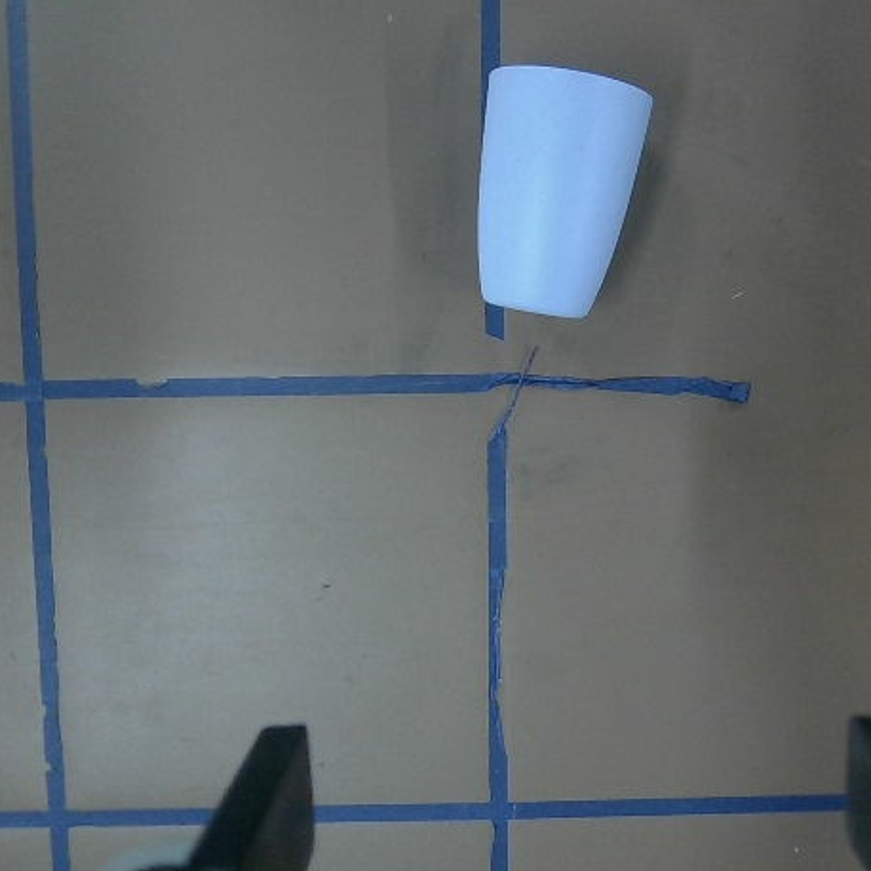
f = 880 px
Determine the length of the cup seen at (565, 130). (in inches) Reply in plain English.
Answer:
That's around 4.3 inches.
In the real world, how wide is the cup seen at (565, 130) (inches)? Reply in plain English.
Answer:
Roughly 2.7 inches.
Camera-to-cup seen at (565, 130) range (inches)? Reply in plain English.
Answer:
It's roughly 15.5 inches from the lens.
